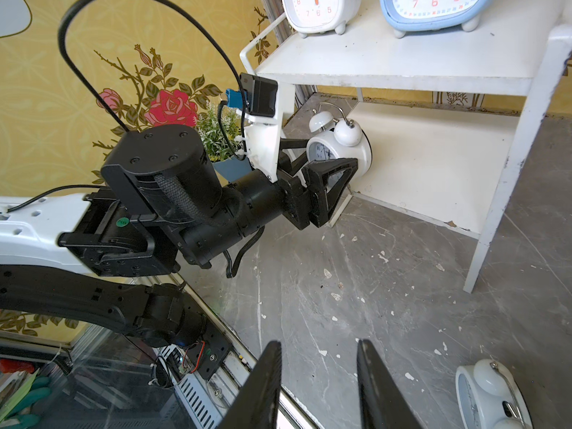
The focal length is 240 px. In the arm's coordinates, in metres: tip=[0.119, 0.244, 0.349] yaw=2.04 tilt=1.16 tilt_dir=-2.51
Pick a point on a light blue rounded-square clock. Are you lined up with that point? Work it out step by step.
Light blue rounded-square clock: pixel (411, 12)
Spot straight below the gripper: (396, 404)
Gap right in the picture ≈ 0.091 m
Gap up in the picture ≈ 0.244 m
Picture right, in the arm's axes = (cos(yaw), sin(yaw)) = (cos(2.04), sin(2.04)) = (-0.452, 0.892)
Picture up, in the arm's axes = (-sin(yaw), cos(yaw)) = (-0.892, -0.452)
Move = gap right * picture right + gap up * picture up = 0.091 * (-0.452, 0.892) + 0.244 * (-0.892, -0.452) = (-0.259, -0.029) m
New position = tip + move = (0.119, 0.244) + (-0.259, -0.029) = (-0.140, 0.215) m
Distance to move = sqrt((-0.259)^2 + (-0.029)^2) = 0.261 m
Lined up (within 0.02 m)? 0.261 >= 0.02, so no
